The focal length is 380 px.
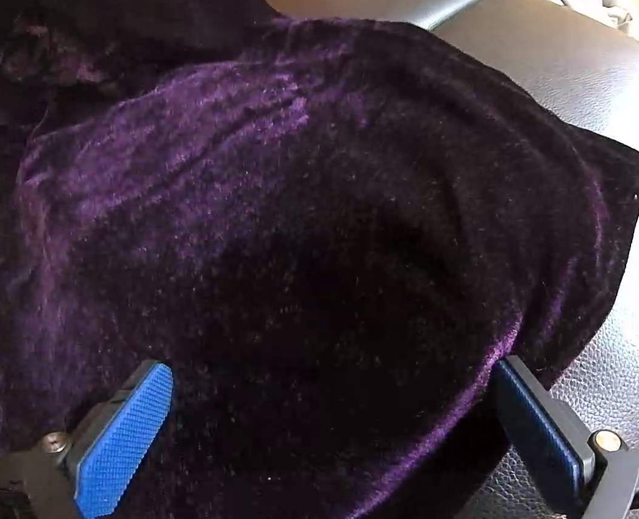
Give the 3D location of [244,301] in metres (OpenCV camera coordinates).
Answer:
(-0.028, 0.016, 0.137)

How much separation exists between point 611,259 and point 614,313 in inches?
0.89

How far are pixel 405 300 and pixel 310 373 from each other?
0.041 m

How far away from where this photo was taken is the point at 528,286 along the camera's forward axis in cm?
12.1

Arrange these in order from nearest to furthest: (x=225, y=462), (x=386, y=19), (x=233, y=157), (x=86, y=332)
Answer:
1. (x=225, y=462)
2. (x=86, y=332)
3. (x=233, y=157)
4. (x=386, y=19)

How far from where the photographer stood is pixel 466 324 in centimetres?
11.7

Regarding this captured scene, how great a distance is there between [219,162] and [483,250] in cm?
12.6

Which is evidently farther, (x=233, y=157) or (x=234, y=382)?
(x=233, y=157)

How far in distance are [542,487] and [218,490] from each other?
3.75 inches

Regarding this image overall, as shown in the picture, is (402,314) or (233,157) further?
(233,157)

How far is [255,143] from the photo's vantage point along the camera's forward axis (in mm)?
177

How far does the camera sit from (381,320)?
0.125 metres

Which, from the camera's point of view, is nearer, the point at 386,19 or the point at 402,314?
the point at 402,314

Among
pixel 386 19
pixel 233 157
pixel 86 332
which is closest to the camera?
pixel 86 332

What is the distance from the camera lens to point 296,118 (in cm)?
18.2

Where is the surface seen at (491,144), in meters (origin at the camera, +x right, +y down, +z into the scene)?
(0.079, -0.052, 0.153)

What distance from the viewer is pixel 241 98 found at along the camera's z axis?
0.196m

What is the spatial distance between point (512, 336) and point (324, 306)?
0.066 metres

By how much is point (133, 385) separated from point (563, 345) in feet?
0.455

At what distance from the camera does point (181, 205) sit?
0.165 meters

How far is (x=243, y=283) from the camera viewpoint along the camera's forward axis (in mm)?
141

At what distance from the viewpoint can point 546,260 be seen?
0.123 m

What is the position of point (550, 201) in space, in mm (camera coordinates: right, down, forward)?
(96, -24, 134)
